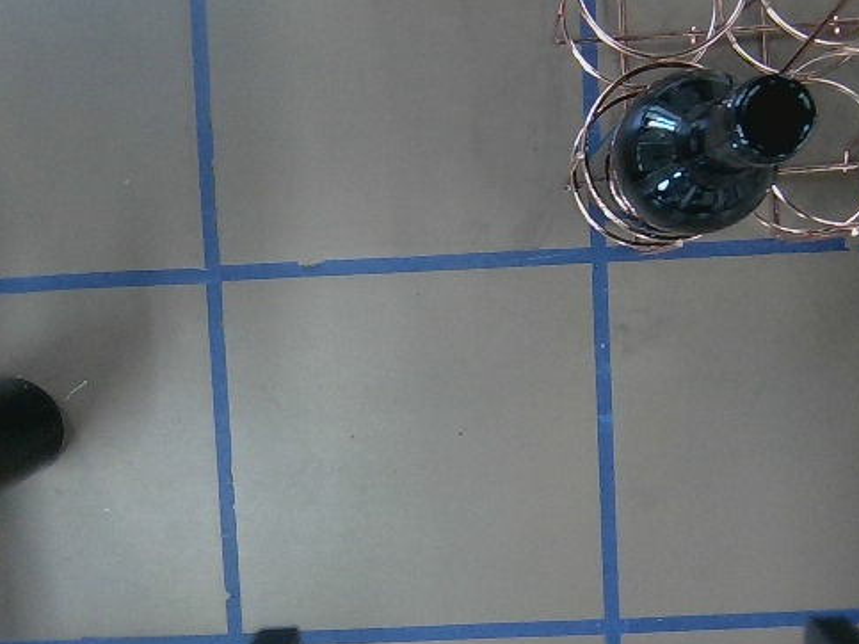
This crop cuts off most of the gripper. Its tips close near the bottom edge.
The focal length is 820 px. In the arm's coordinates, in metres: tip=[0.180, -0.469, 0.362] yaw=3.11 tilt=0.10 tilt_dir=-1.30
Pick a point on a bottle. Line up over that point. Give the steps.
Bottle: pixel (701, 143)
Where the gripper would land: (524, 427)
Gap right in the image ≈ 0.068 m
Gap up in the image ≈ 0.132 m
Image right, in the arm's axes = (cos(yaw), sin(yaw)) = (cos(3.11), sin(3.11)) = (-1.000, 0.032)
Image up, in the arm's axes = (-sin(yaw), cos(yaw)) = (-0.032, -1.000)
Move = gap right · image right + gap up · image up = 0.068 · (-1.000, 0.032) + 0.132 · (-0.032, -1.000) = (-0.072, -0.130) m
Goal = tip + move = (0.180, -0.469) + (-0.072, -0.130) = (0.108, -0.599) m
Length of the move = √((-0.072)² + (-0.130)²) = 0.149 m
Lined up to begin with (within 0.02 m)? 0.149 ≥ 0.02, so no
